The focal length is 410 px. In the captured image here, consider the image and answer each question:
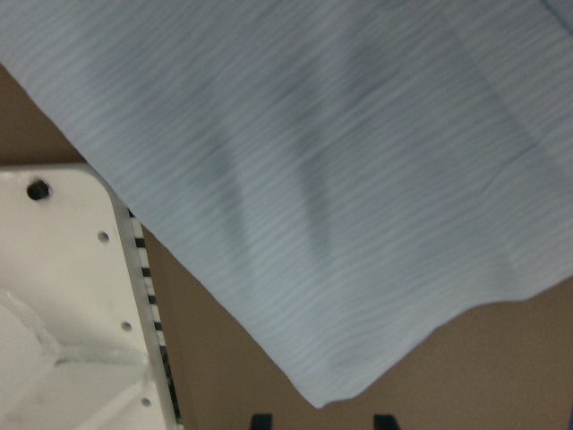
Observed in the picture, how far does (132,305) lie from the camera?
304 millimetres

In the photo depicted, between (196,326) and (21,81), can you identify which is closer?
(21,81)

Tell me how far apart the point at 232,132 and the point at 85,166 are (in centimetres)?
11.2

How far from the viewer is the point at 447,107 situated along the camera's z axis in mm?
226

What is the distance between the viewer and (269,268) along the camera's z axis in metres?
0.260

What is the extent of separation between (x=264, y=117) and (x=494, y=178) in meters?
0.136

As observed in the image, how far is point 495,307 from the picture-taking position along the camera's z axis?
27.1cm

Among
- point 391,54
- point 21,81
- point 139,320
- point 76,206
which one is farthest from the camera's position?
point 139,320

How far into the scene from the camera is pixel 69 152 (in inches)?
11.01

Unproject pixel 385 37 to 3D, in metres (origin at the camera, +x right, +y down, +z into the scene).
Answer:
(0.052, -0.094, 0.219)

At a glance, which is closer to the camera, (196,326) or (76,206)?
(76,206)

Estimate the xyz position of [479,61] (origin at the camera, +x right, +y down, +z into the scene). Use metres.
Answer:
(0.101, -0.080, 0.218)

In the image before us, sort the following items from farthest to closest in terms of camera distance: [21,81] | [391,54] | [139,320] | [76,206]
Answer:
[139,320], [76,206], [21,81], [391,54]

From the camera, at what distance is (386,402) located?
30.7 centimetres

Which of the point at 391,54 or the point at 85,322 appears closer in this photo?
the point at 391,54

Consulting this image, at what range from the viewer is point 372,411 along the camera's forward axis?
312 millimetres

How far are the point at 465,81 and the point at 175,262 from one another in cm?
21.9

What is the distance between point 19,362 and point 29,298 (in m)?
0.062

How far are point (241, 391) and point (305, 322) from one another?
0.102m

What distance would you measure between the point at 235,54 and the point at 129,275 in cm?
17.0

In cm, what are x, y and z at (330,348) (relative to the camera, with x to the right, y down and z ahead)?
(2.9, 9.0, 27.7)

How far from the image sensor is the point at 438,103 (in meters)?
0.226

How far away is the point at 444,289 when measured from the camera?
258 millimetres
